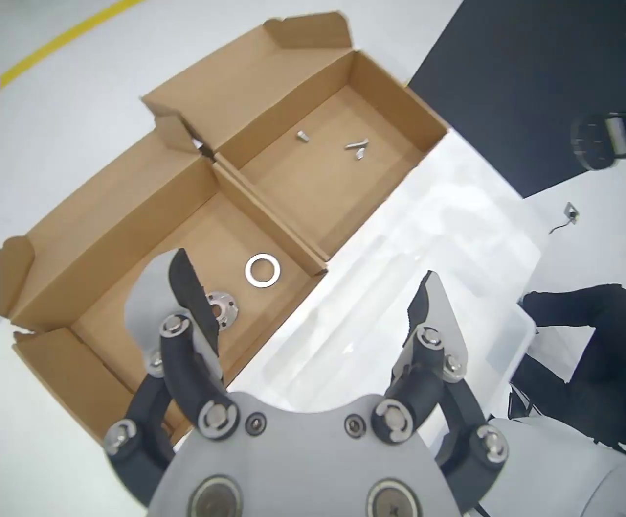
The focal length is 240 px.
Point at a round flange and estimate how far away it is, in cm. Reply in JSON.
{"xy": [222, 308], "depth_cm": 33.1}
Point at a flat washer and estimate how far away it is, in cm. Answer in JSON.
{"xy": [263, 269], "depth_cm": 35.4}
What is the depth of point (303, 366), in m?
0.34
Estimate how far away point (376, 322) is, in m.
0.37
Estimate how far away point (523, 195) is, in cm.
101.0
